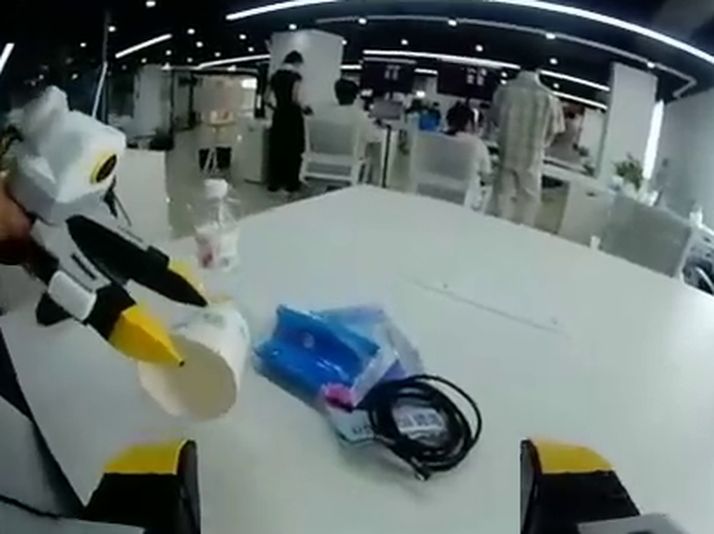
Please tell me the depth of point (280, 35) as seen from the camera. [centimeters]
524.7cm
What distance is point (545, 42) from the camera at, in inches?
168.5in
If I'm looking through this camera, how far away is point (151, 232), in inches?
76.6in
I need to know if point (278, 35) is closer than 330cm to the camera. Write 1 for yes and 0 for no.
0
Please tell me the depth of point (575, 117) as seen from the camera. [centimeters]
474.5cm
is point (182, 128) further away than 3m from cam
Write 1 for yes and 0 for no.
1
